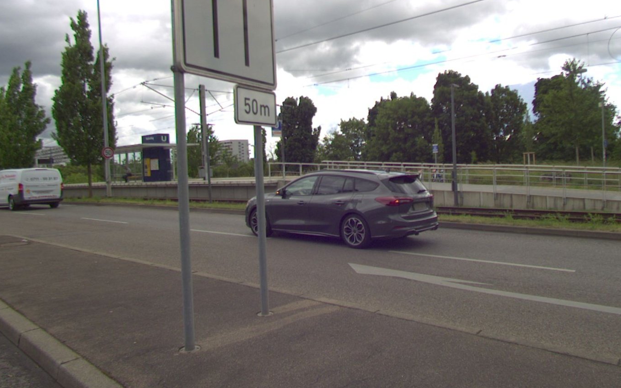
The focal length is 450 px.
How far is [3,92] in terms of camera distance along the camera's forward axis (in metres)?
38.1

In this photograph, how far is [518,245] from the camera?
322 inches

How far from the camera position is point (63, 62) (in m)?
26.0

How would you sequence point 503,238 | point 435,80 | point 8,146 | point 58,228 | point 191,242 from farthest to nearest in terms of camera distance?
point 435,80, point 8,146, point 58,228, point 191,242, point 503,238

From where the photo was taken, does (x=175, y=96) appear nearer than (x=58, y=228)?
Yes

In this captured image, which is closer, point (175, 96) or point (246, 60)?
point (175, 96)

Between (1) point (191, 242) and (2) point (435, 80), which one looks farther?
(2) point (435, 80)

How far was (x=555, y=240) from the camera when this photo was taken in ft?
28.6

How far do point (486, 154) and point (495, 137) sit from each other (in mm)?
2153

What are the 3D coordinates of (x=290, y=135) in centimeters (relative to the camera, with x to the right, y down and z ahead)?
(-242, -721, 5760)

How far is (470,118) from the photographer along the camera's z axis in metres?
41.0

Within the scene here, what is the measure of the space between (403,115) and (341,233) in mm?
35456

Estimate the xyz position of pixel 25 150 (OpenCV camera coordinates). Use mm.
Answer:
(-20075, -3061, 33475)

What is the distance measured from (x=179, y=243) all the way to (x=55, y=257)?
102 inches

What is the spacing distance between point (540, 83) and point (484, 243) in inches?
1571

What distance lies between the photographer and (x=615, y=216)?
1307 cm

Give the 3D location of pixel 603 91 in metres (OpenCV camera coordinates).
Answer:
(19.08, -6.41, 28.01)

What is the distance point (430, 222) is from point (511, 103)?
42.7 meters

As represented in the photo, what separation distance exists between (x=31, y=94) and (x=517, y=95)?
43.1 m

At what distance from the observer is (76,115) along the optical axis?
25323 millimetres

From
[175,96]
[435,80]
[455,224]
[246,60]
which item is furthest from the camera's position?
[435,80]

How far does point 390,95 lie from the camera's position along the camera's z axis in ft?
164

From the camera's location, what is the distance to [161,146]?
3387 cm
